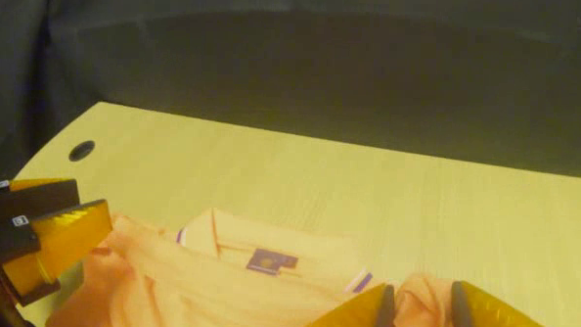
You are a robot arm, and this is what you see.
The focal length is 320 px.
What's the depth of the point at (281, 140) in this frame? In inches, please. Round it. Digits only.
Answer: 17
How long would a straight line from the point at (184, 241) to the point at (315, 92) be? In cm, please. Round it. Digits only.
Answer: 25
